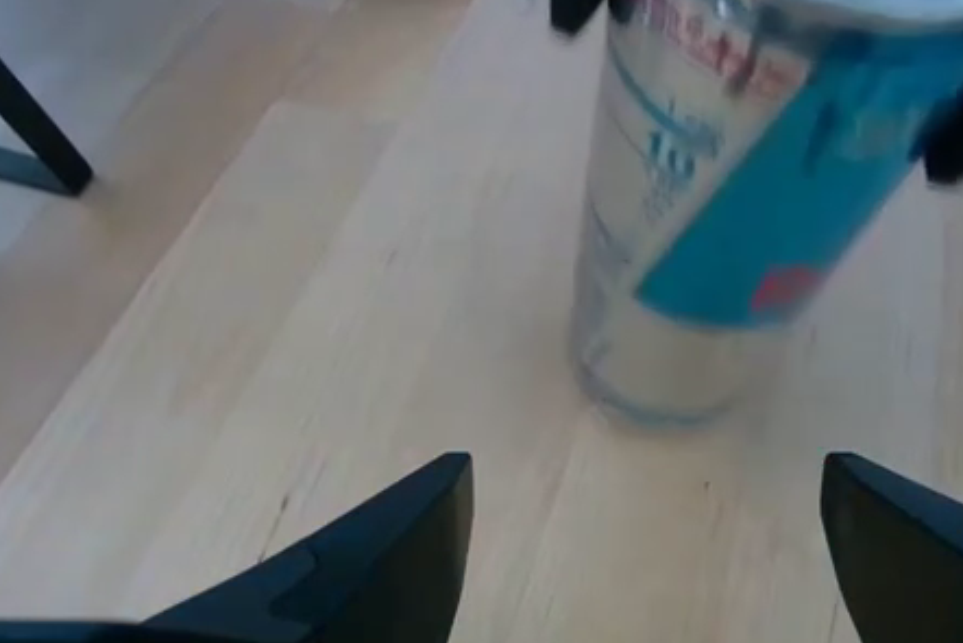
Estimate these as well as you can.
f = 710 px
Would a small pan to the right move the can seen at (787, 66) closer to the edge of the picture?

no

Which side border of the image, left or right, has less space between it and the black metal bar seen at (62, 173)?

left

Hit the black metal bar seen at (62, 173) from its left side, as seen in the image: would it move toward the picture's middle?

yes

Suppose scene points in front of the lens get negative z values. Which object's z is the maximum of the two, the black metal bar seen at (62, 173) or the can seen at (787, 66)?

the can

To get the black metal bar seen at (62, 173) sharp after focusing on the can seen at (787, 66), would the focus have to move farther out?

yes

